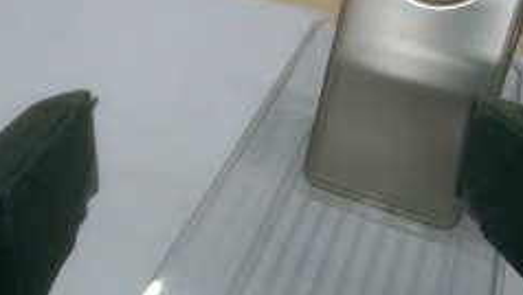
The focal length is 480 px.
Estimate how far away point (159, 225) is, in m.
0.252
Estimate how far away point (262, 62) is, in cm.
34.2
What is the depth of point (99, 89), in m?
0.332
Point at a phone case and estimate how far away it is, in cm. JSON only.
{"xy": [414, 51], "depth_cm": 23.0}
